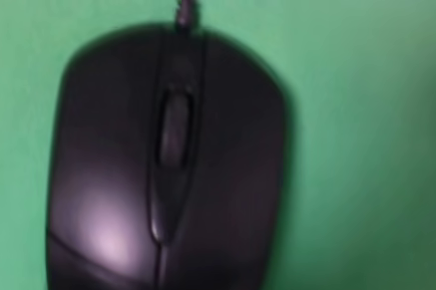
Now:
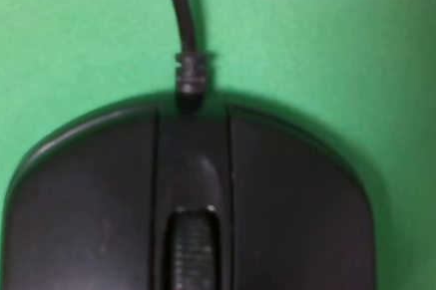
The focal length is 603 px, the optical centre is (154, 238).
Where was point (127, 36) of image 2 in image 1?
out of view
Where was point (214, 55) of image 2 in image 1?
[201, 5]
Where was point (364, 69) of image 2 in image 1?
[296, 21]
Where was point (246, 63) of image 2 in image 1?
[220, 14]
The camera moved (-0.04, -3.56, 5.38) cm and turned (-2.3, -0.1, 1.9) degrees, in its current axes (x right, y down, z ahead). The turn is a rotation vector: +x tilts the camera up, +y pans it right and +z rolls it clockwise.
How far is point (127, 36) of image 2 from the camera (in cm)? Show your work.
In image 1: out of view, so can't triangulate
Estimated depth ≈ 10.0 cm
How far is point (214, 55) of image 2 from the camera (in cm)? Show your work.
In image 1: (201, 5)
Lens distortion: small
Corrected for the turn = (201, 5) rotated by (2.3, 0.1, -1.9) degrees = (195, -25)
Parallax in y = -25 − 55 = -80 px
Pixels from centre = -25 − 238 = -263 px
Depth = (focal length × move down − pixels from centre × move ahead) ÷ parallax = (603 × (-3.56) − (-263) × 5.38) ÷ (-80) = (-2146.68 − (-1414.94)) ÷ (-80) = -731.74 ÷ (-80) = 9.1 cm
